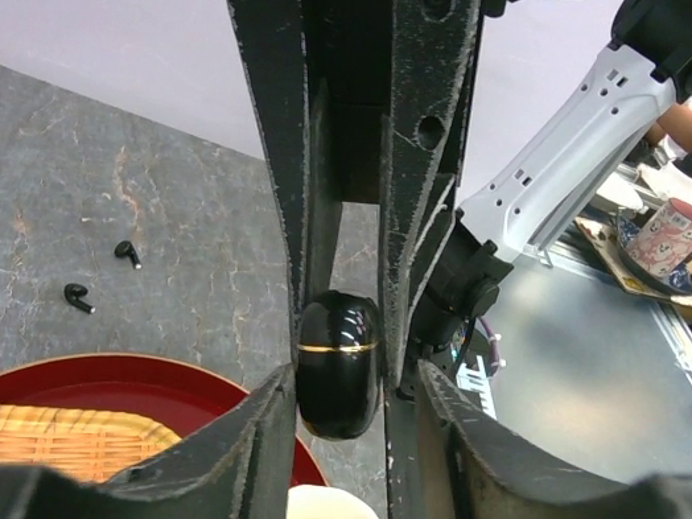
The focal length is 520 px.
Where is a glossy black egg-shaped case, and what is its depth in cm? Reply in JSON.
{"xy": [337, 373], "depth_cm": 13.9}
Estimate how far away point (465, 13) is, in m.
0.13
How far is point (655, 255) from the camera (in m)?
0.89
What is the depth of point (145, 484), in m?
0.07
